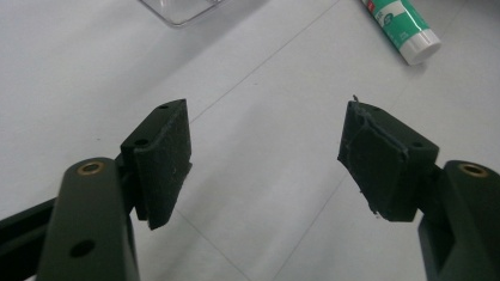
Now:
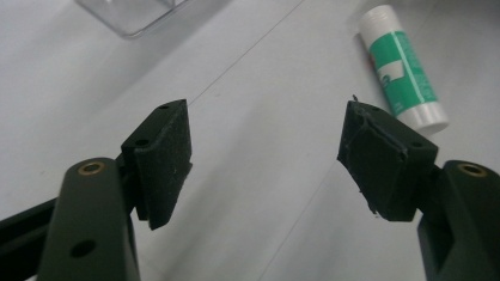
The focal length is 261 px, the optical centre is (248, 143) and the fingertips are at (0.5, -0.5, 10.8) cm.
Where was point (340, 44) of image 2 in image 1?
[367, 45]
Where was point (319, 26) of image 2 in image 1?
[348, 28]
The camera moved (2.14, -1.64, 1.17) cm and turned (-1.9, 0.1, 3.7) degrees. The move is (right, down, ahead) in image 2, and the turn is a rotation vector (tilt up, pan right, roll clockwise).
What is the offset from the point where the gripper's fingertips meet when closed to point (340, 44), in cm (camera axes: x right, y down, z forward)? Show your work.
Same point in image 1: (367, 45)
Lens distortion: small
With the camera's turn undone = (367, 45) rotated by (1.9, -0.1, -3.7) degrees = (361, 27)
Shift in x = 361 - 340 = 21 px
Pixels from centre = 361 - 248 = 113 px
Depth = (focal length * move right - pixels from centre * move ahead) / shift = (261 * 2.14 - 113 * 1.17) / 21 = (558.54 - 132.21) / 21 = 426.33 / 21 = 20.3 cm
Right of the camera = (x - centre x) * depth / focal length = (340 - 248) * 20.3 / 261 = 7.2 cm
Down from the camera = (y - centre y) * depth / focal length = (44 - 143) * 20.3 / 261 = -7.7 cm
From the fingertips = (right, down, depth) - fingertips = (7.2, -7.7, 20.3) - (0.5, -0.5, 10.8) = (6.7, -7.2, 9.5) cm
Between the fingers? no
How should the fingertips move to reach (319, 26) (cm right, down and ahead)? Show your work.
Same point in image 1: (348, 28)
Lens distortion: small
With the camera's turn undone = (348, 28) rotated by (1.9, -0.1, -3.7) degrees = (341, 11)
Shift in x = 341 - 319 = 22 px
Pixels from centre = 341 - 248 = 93 px
Depth = (focal length * move right - pixels from centre * move ahead) / shift = (261 * 2.14 - 93 * 1.17) / 22 = (558.54 - 108.81) / 22 = 449.73 / 22 = 20.4 cm
Right of the camera = (x - centre x) * depth / focal length = (319 - 248) * 20.4 / 261 = 5.5 cm
Down from the camera = (y - centre y) * depth / focal length = (26 - 143) * 20.4 / 261 = -9.1 cm
From the fingertips = (right, down, depth) - fingertips = (5.5, -9.1, 20.4) - (0.5, -0.5, 10.8) = (5.0, -8.6, 9.6) cm
Between the fingers? no
